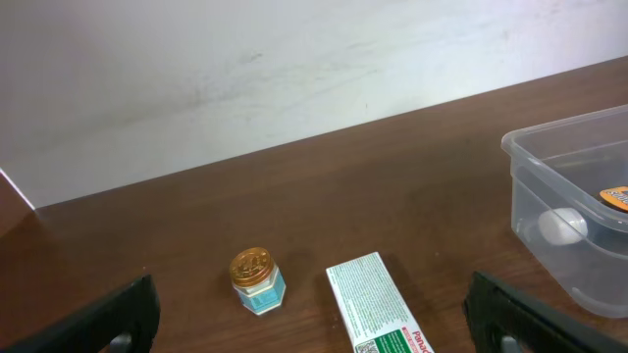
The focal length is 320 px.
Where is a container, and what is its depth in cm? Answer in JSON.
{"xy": [567, 152], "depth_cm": 27.9}
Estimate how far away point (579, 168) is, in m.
0.287
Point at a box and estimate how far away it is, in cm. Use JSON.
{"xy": [385, 331], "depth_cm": 22.1}
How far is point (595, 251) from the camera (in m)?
0.210
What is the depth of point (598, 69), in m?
0.583
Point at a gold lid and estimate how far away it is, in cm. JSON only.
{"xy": [251, 266], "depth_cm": 28.3}
